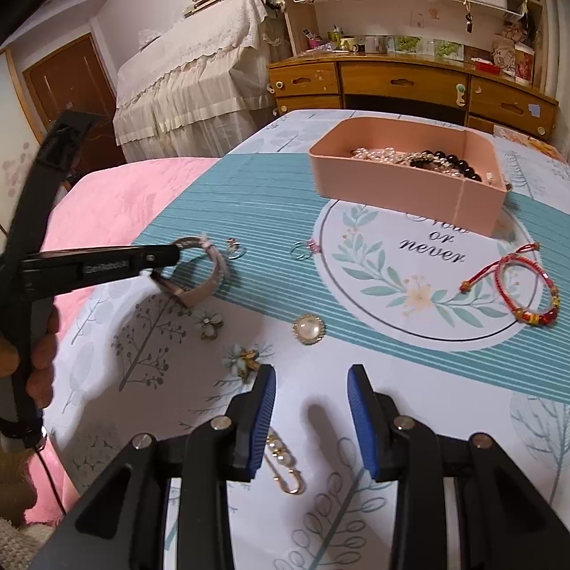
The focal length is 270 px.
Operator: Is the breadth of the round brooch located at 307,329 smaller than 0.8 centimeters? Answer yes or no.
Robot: no
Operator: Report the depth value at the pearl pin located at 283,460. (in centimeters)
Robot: 12.9 centimeters
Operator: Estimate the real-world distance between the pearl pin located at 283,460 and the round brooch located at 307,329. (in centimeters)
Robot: 8.1 centimeters
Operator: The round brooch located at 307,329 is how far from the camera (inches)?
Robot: 6.7 inches
